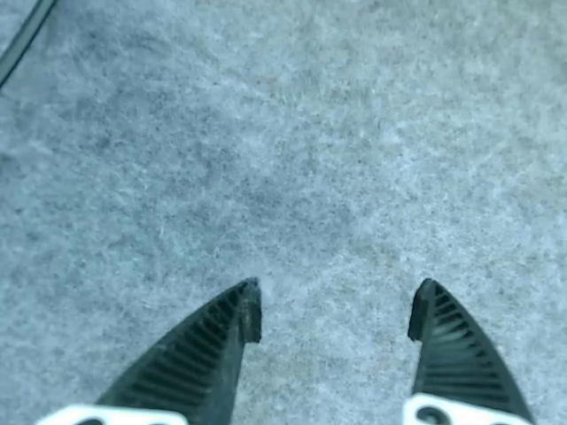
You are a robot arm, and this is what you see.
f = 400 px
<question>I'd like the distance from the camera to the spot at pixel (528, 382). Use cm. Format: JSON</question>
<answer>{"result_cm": 15.5}</answer>
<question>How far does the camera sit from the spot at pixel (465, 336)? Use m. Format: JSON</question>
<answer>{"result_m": 0.090}</answer>
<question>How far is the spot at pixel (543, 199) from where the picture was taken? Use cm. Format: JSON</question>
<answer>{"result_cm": 15.9}</answer>
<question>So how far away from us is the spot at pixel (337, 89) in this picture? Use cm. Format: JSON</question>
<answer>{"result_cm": 15.5}</answer>
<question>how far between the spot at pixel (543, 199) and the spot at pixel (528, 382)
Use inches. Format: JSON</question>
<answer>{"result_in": 2.8}</answer>
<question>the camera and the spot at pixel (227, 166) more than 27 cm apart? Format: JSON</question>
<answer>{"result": false}</answer>
